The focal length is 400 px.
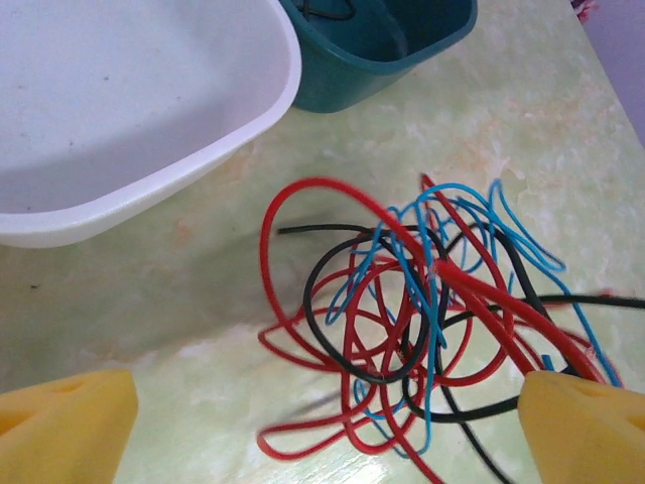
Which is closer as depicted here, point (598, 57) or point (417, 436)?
point (417, 436)

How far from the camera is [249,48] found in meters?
0.196

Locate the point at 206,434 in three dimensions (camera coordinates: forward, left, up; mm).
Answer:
(178, 53, -87)

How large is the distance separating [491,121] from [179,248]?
0.951 ft

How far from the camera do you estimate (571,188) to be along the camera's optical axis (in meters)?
0.381

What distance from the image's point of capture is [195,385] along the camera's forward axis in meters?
0.182

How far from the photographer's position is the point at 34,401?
0.239ft

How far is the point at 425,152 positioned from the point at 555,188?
158mm

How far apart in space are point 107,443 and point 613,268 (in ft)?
1.429

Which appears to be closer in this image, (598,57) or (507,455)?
(507,455)

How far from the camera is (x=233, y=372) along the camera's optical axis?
0.191 m

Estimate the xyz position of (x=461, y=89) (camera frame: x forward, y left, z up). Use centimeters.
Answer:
(34.1, -12.0, 13.2)

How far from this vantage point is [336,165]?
0.255m

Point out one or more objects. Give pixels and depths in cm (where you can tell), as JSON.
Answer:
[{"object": "worktop", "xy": [151, 292], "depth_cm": 18.4}, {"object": "white tray", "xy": [151, 192], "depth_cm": 13.3}, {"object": "cables", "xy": [474, 287]}]

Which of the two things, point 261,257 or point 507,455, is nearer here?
point 261,257

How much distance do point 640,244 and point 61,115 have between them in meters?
0.515

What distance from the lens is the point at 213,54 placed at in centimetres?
21.6

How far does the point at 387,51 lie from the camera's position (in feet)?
0.988
